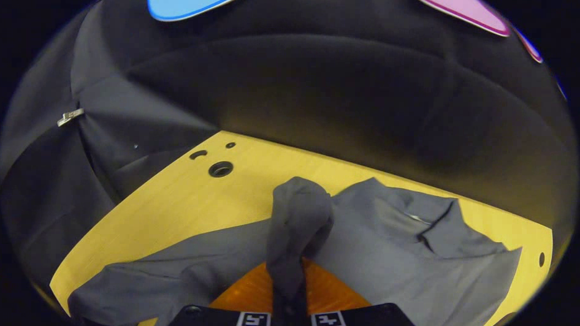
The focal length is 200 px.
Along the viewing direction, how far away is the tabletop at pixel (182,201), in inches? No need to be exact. Around 11 in.
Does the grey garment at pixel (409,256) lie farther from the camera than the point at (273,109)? no
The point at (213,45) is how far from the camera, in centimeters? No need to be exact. 23 cm or so.
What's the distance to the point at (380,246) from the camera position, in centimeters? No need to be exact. 19 cm.
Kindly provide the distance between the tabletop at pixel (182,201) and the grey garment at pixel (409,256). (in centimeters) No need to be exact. ~35 cm
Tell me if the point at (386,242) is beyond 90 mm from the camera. yes
